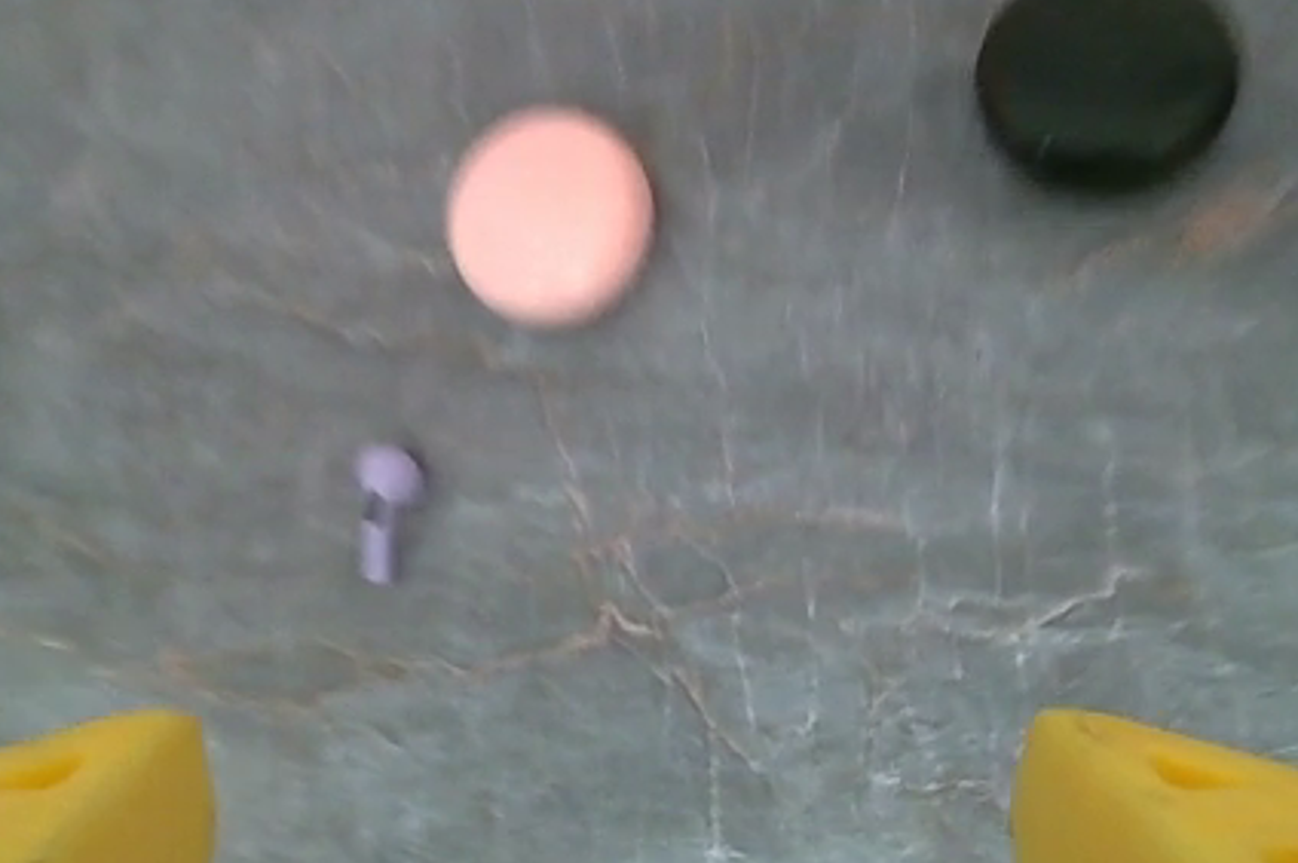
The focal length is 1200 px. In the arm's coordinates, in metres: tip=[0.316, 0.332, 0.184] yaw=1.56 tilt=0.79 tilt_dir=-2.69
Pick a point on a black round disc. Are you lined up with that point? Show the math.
Black round disc: at (1106, 65)
Going straight down, the gripper lands at: (940, 663)
Gap right in the image ≈ 0.042 m
Gap up in the image ≈ 0.113 m
Image right, in the arm's axes = (cos(yaw), sin(yaw)) = (cos(1.56), sin(1.56)) = (0.011, 1.000)
Image up, in the arm's axes = (-sin(yaw), cos(yaw)) = (-1.000, 0.011)
Move = gap right × image right + gap up × image up = 0.042 × (0.011, 1.000) + 0.113 × (-1.000, 0.011) = (-0.113, 0.043) m
New position = tip + move = (0.316, 0.332) + (-0.113, 0.043) = (0.203, 0.375) m
Distance to move = √((-0.113)² + 0.043²) = 0.121 m
Lined up (within 0.02 m)? 0.121 ≥ 0.02, so no
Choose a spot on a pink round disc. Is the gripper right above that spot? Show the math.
Pink round disc: at (549, 209)
Going straight down, the gripper lands at: (940, 663)
Gap right in the image ≈ -0.077 m
Gap up in the image ≈ 0.098 m
Image right, in the arm's axes = (cos(yaw), sin(yaw)) = (cos(1.56), sin(1.56)) = (0.011, 1.000)
Image up, in the arm's axes = (-sin(yaw), cos(yaw)) = (-1.000, 0.011)
Move = gap right × image right + gap up × image up = -0.077 × (0.011, 1.000) + 0.098 × (-1.000, 0.011) = (-0.099, -0.076) m
New position = tip + move = (0.316, 0.332) + (-0.099, -0.076) = (0.217, 0.256) m
Distance to move = √((-0.099)² + (-0.076)²) = 0.125 m
Lined up (within 0.02 m)? 0.125 ≥ 0.02, so no
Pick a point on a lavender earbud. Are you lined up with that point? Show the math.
Lavender earbud: at (387, 469)
Going straight down, the gripper lands at: (940, 663)
Gap right in the image ≈ -0.123 m
Gap up in the image ≈ 0.043 m
Image right, in the arm's axes = (cos(yaw), sin(yaw)) = (cos(1.56), sin(1.56)) = (0.011, 1.000)
Image up, in the arm's axes = (-sin(yaw), cos(yaw)) = (-1.000, 0.011)
Move = gap right × image right + gap up × image up = -0.123 × (0.011, 1.000) + 0.043 × (-1.000, 0.011) = (-0.044, -0.123) m
New position = tip + move = (0.316, 0.332) + (-0.044, -0.123) = (0.272, 0.209) m
Distance to move = √((-0.044)² + (-0.123)²) = 0.131 m
Lined up (within 0.02 m)? 0.131 ≥ 0.02, so no
